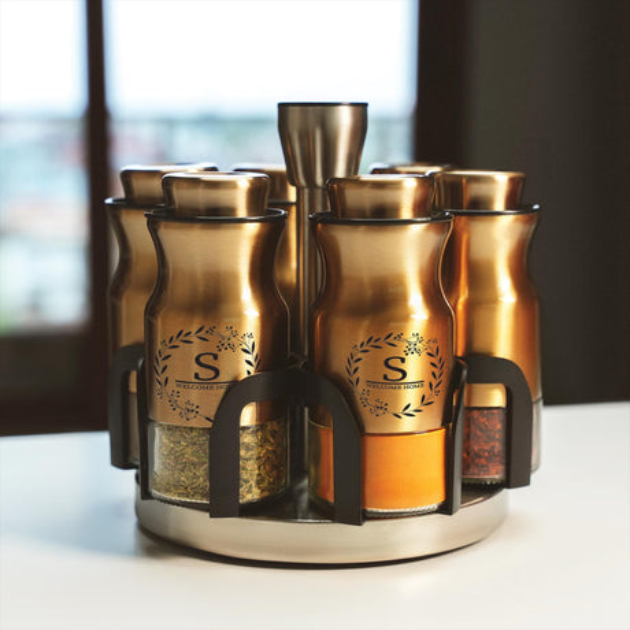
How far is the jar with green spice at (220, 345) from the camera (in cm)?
58.8
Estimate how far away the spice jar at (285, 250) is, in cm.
68.3
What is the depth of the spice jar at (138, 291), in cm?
65.0
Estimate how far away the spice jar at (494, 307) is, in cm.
63.0
